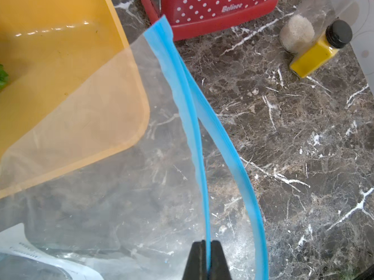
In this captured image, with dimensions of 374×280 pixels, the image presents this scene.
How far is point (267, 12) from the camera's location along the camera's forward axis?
0.393 meters

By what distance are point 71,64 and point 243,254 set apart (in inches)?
16.25

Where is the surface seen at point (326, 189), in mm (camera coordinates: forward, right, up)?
(356, 286, -95)

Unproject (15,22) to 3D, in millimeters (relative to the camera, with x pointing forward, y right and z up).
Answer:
(310, -252, 163)

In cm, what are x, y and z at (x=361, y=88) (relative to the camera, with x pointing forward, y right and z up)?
(41.6, 42.2, 11.7)

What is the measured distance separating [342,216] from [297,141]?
170 millimetres

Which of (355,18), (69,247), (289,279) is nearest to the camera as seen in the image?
(69,247)

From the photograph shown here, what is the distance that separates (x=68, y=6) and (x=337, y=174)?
564 millimetres

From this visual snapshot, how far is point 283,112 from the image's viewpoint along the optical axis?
1.230 feet

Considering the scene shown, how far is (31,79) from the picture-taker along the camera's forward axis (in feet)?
1.034

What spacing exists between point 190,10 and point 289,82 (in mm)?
242

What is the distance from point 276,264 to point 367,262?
0.680ft

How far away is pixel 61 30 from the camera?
0.335 meters

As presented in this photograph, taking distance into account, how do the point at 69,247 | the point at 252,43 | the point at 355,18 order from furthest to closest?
the point at 355,18 → the point at 252,43 → the point at 69,247

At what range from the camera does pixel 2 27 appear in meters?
0.310

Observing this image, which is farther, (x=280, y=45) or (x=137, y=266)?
(x=280, y=45)

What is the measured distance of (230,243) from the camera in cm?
31.3

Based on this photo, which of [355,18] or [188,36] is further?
[355,18]

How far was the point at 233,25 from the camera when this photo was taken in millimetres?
378

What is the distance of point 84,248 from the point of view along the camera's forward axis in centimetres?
29.1

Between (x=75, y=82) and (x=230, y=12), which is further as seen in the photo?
(x=230, y=12)

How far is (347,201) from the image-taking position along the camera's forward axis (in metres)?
0.357

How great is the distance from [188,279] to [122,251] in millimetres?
274
